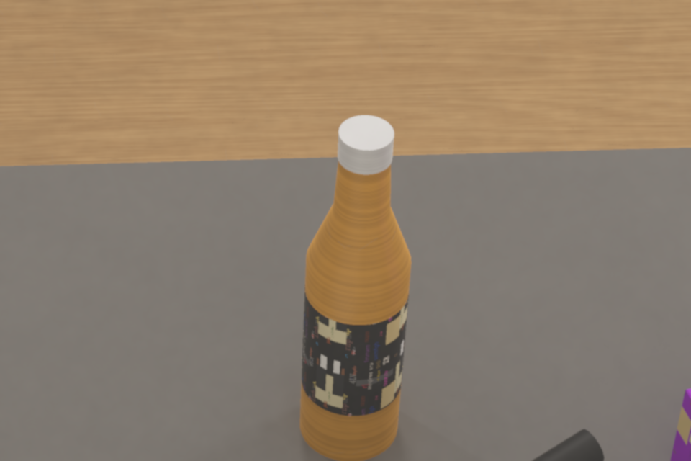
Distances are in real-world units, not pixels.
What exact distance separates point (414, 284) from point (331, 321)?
0.656 feet

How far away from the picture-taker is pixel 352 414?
1256 mm

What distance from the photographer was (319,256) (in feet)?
3.926

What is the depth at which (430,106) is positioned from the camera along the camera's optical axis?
8.271 feet

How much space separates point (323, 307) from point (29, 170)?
34.5 centimetres

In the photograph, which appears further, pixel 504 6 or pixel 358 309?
pixel 504 6

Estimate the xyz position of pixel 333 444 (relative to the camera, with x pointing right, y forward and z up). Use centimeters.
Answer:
(-0.7, 127.6, -12.8)

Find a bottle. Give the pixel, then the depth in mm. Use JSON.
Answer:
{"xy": [355, 305], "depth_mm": 1197}

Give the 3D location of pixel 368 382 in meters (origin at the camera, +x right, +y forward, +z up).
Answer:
(0.014, 1.240, -0.089)

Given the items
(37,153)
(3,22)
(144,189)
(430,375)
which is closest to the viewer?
(430,375)

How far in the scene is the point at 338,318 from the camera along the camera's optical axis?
47.51 inches

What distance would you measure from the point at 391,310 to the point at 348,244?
2.10 inches

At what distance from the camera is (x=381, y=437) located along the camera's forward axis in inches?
50.38

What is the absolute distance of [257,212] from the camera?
1.449 meters

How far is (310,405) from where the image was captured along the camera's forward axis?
4.164 feet

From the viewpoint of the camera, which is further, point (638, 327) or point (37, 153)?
point (37, 153)

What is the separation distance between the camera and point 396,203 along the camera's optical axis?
57.55 inches

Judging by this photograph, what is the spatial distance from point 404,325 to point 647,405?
187 millimetres
